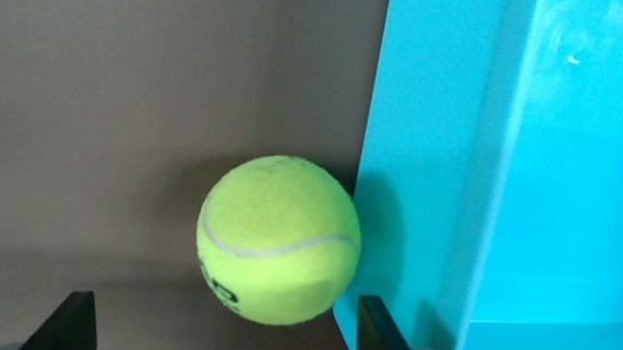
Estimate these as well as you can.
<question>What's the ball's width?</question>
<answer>Around 6.5 centimetres.</answer>
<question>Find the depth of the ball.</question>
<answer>Around 15.7 centimetres.</answer>
